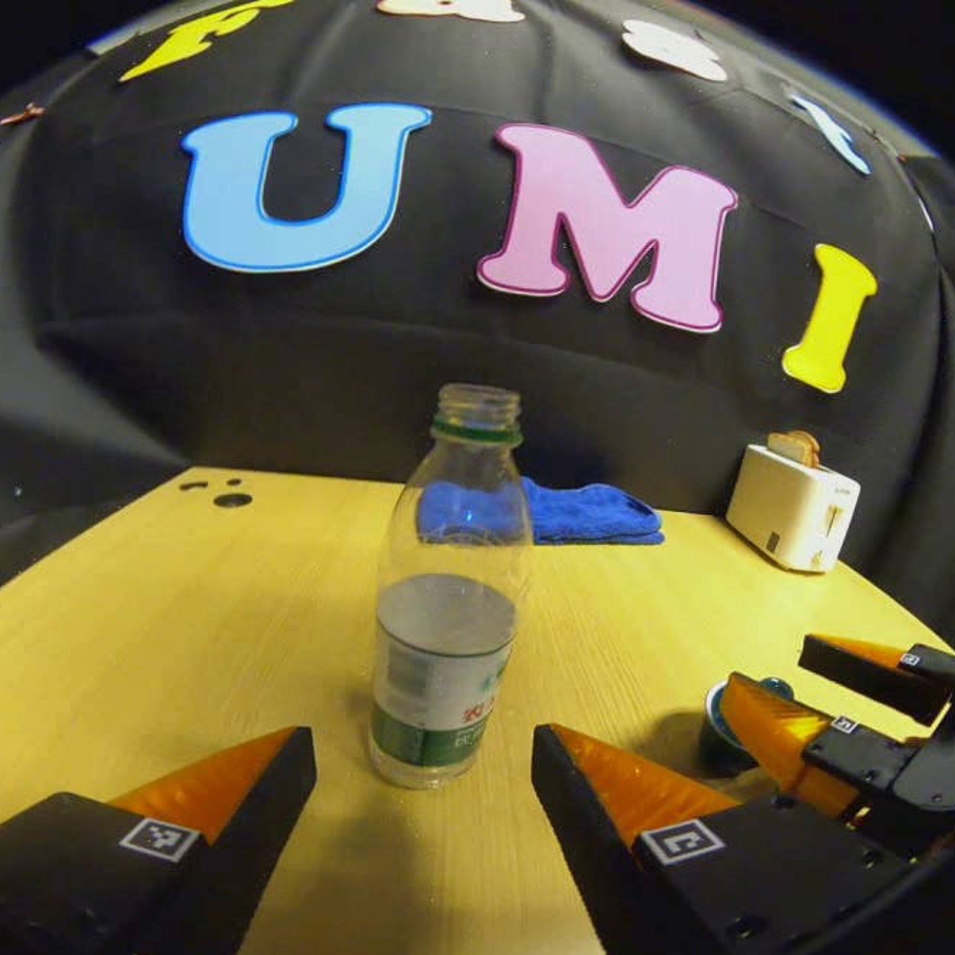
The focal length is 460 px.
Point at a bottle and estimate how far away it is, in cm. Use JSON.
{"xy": [455, 542], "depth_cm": 15.9}
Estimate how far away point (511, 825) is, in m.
0.19
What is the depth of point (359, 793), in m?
0.21
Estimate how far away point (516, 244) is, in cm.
44.9
